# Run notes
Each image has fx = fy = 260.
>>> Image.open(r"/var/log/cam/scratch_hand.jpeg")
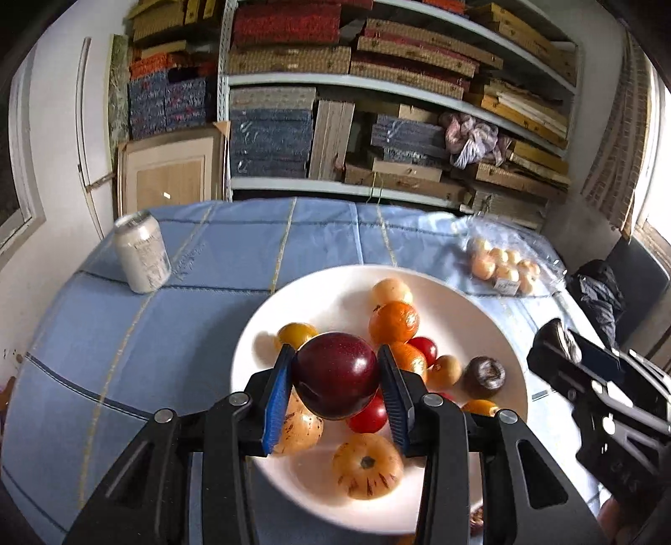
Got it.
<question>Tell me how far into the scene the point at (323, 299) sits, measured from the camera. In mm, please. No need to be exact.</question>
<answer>About 261 mm.</answer>
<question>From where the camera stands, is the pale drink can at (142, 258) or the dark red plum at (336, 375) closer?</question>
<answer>The dark red plum.</answer>
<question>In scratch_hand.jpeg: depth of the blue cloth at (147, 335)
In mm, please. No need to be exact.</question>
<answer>About 215 mm.</answer>
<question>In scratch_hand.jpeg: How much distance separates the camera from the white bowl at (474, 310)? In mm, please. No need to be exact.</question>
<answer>About 252 mm.</answer>
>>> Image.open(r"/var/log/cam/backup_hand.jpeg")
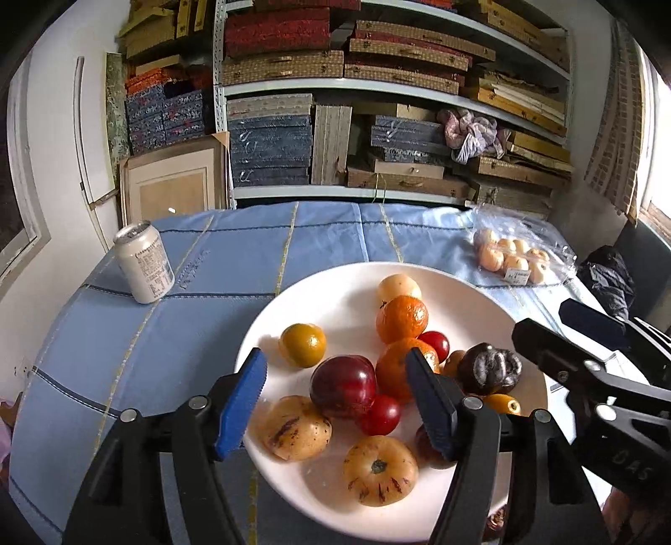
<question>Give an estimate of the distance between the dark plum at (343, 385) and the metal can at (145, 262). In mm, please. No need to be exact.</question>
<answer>About 252 mm.</answer>
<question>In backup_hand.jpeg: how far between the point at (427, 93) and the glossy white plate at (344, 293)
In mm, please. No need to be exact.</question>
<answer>About 1125 mm.</answer>
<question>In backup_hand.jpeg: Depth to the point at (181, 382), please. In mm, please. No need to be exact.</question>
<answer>About 189 mm.</answer>
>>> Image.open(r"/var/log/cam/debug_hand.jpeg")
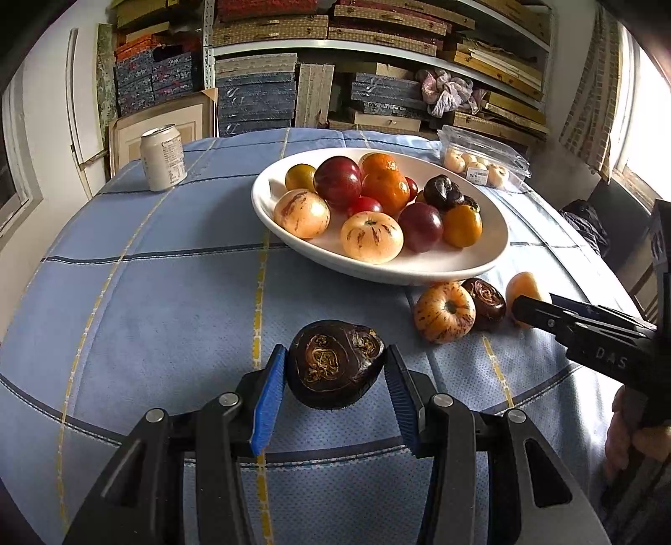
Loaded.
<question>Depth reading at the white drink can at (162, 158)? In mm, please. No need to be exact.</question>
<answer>About 255 mm.</answer>
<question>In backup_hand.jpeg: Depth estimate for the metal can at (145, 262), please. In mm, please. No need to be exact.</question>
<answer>About 230 mm.</answer>
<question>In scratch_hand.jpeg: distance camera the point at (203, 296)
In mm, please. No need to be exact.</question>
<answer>About 269 mm.</answer>
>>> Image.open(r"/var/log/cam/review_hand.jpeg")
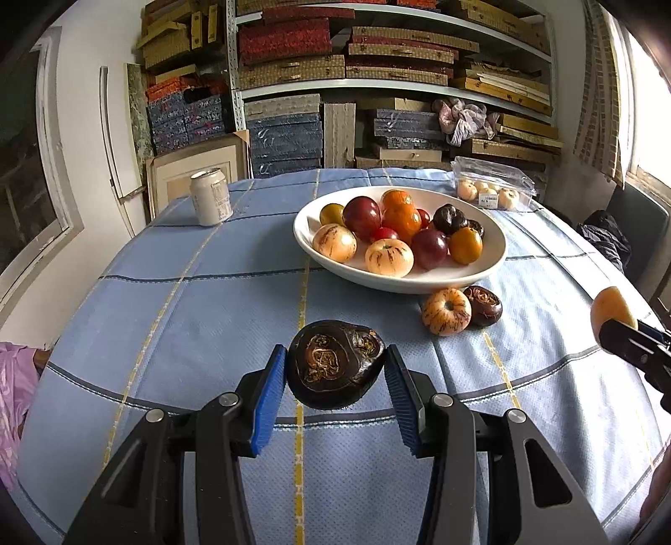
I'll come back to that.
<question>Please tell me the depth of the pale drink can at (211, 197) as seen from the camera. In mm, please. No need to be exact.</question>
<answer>About 359 mm.</answer>
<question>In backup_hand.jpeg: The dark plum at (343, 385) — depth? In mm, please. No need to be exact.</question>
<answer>About 135 mm.</answer>
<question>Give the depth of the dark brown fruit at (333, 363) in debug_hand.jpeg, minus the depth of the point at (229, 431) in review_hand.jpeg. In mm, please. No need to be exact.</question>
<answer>45 mm.</answer>
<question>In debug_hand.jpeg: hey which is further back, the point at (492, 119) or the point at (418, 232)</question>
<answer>The point at (492, 119).</answer>
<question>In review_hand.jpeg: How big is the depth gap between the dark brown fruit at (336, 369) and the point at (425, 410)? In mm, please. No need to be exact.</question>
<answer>About 33 mm.</answer>
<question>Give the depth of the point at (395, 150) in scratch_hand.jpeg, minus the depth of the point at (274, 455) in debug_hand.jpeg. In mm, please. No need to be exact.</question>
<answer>942 mm.</answer>
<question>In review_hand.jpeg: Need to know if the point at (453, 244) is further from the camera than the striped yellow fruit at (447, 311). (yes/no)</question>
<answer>Yes.</answer>
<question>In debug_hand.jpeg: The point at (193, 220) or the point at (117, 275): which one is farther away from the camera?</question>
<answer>The point at (193, 220).</answer>
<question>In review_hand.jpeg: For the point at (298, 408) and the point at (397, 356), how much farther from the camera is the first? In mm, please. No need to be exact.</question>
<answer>About 51 mm.</answer>
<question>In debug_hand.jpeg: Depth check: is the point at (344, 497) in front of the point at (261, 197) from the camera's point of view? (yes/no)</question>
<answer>Yes.</answer>
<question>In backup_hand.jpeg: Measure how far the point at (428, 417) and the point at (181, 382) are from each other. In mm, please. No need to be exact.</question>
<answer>About 207 mm.</answer>
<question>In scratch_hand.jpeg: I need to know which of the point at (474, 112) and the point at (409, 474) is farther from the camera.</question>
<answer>The point at (474, 112).</answer>
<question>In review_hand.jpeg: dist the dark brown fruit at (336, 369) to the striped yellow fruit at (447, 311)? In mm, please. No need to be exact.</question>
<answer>About 115 mm.</answer>
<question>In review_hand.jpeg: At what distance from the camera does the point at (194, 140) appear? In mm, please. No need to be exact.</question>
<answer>About 1141 mm.</answer>
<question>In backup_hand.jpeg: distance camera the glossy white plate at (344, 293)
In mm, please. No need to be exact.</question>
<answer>About 262 mm.</answer>
